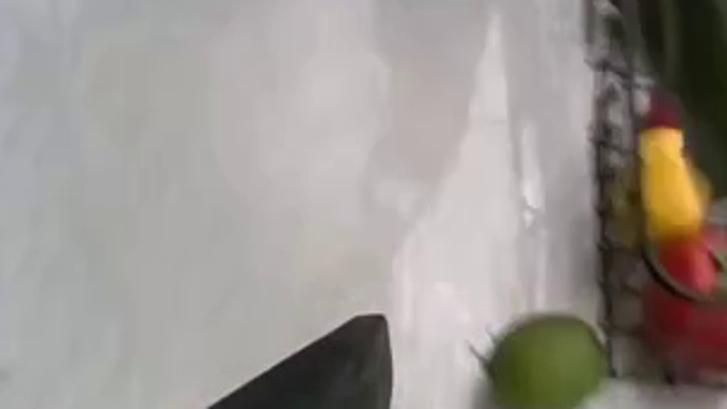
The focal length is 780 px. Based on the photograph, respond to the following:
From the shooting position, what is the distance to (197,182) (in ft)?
1.397

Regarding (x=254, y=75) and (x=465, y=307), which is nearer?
(x=465, y=307)

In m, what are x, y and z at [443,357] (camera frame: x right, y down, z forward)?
(0.039, 0.073, 0.370)

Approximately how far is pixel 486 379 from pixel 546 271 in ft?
0.235

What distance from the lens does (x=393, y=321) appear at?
14.97 inches

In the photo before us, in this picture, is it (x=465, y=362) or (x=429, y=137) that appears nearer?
(x=465, y=362)

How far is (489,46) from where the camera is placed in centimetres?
50.5

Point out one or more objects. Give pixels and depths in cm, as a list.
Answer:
- vegetable (713, 1): 15.8 cm

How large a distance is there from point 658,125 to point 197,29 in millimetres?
281

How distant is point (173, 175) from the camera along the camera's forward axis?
0.428 m

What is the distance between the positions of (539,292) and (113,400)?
0.202 meters

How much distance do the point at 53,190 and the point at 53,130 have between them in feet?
0.132

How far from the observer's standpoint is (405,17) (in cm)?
51.7

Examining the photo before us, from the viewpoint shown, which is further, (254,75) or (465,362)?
(254,75)

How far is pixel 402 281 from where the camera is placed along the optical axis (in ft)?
1.295

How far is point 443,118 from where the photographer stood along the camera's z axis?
1.523 ft

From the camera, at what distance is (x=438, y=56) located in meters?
0.496

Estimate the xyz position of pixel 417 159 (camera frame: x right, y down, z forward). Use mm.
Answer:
(32, -26, 443)
